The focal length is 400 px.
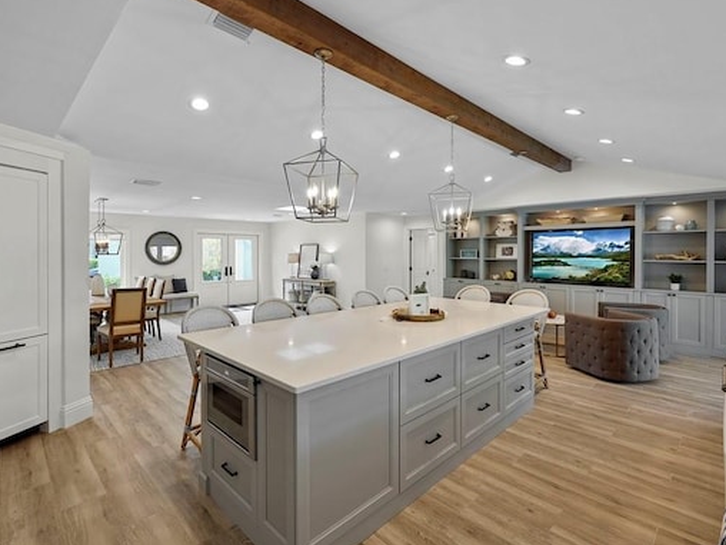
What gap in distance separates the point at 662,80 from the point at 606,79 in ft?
1.03

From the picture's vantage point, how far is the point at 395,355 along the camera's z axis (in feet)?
7.20

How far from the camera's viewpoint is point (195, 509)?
2.31 meters

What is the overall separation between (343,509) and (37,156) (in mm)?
3313

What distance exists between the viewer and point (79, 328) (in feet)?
11.2

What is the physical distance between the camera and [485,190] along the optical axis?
7.77 metres

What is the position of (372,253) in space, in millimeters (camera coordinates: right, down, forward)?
(205, -452, 9362)

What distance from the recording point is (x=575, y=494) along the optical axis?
2.52 meters

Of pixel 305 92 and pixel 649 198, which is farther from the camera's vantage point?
pixel 649 198

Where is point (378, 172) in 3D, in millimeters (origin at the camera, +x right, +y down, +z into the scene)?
(216, -1499, 5914)

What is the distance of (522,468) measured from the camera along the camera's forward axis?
2819 millimetres

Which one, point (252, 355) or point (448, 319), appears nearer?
point (252, 355)

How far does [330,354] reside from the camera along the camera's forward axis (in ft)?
7.31

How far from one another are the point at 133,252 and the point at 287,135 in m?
6.88

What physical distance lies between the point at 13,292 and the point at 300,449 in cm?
263

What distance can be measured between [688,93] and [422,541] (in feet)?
10.7

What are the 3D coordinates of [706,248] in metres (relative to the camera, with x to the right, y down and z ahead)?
(5.01, -0.37, 5.91)

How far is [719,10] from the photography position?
5.51 ft

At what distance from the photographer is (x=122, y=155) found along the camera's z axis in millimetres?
4213

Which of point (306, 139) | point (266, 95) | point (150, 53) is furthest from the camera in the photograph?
point (306, 139)

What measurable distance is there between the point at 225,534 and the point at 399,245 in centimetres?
834

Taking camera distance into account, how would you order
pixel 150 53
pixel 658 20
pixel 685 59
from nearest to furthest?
pixel 658 20
pixel 685 59
pixel 150 53

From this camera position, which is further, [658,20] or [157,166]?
[157,166]
